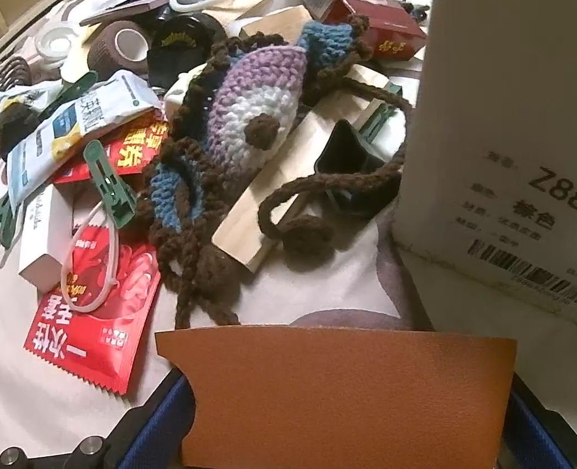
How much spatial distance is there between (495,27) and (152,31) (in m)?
0.23

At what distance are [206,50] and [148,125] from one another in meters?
0.05

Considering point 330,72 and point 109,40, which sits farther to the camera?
point 109,40

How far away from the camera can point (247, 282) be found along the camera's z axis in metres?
0.12

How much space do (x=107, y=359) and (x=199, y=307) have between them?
1.67 inches

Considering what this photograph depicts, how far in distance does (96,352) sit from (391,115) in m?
0.16

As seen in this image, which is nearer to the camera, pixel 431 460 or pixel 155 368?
pixel 431 460

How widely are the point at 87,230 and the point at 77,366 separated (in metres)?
0.06

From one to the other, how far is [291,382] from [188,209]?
0.247 ft

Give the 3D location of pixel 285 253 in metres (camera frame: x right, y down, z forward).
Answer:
(-0.001, 0.007, 0.125)

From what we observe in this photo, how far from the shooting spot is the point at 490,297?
10.5cm

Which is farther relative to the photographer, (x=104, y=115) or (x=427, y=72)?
(x=104, y=115)

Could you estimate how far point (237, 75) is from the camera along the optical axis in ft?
0.40

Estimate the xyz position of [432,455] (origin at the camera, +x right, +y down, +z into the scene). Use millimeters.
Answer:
(37, 59, 71)

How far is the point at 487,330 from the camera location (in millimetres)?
99

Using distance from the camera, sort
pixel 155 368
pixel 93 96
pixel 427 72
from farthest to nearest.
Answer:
pixel 93 96 → pixel 155 368 → pixel 427 72

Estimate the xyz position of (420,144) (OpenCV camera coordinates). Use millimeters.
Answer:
(33, -24, 80)

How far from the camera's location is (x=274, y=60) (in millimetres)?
119

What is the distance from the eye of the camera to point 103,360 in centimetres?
11.0

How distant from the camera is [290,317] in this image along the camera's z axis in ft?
0.38

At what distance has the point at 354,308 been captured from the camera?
0.11 m

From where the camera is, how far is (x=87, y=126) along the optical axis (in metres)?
0.14

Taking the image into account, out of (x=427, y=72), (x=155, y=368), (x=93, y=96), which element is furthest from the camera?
(x=93, y=96)
